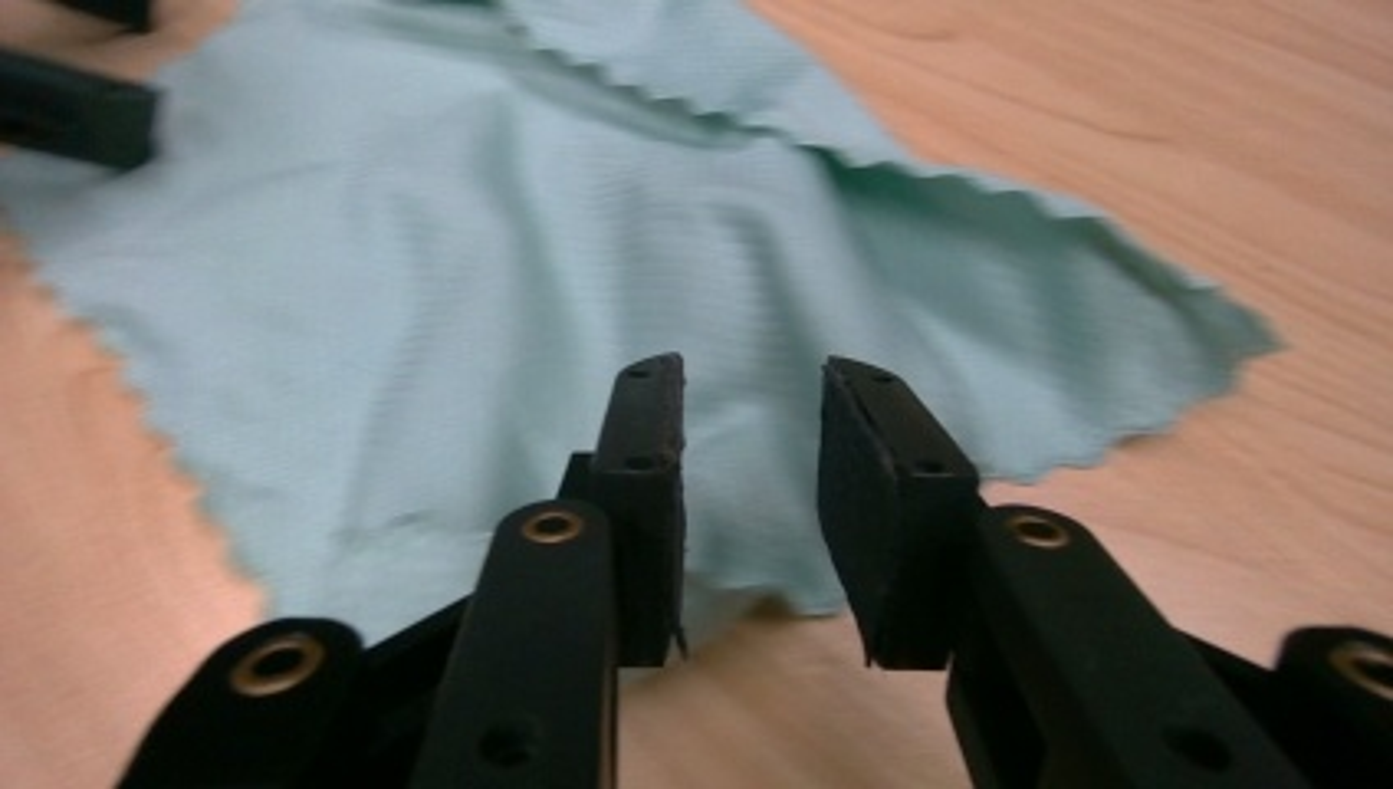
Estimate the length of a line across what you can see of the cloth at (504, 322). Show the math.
Real size ≈ 27.5 cm
Edges: (93, 322), (1263, 322)
Size in the image = 1263 − 93 = 1170 px
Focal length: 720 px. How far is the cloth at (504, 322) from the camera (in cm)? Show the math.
Depth = focal length × real size / size in the image = 720 × 27.5 / 1170 = 16.9 cm
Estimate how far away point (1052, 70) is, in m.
0.201
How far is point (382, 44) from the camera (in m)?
0.210
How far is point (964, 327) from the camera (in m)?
0.164
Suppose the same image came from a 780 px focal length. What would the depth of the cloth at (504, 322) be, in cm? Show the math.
Depth = focal length × real size / size in the image = 780 × 27.5 / 1170 = 18.3 cm
